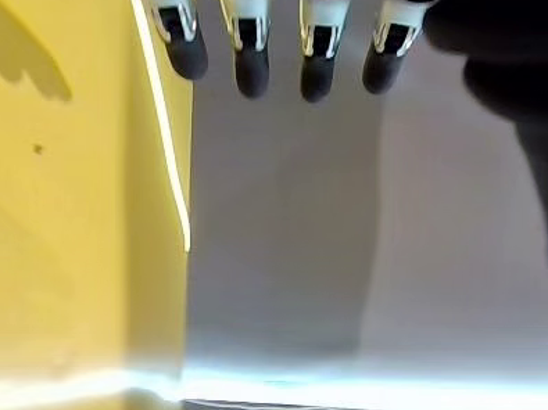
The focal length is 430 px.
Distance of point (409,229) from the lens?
It's roughly 699 mm from the lens.
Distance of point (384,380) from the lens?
It's roughly 684 mm from the lens.
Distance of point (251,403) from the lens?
It's roughly 691 mm from the lens.
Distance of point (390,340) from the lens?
It's roughly 695 mm from the lens.
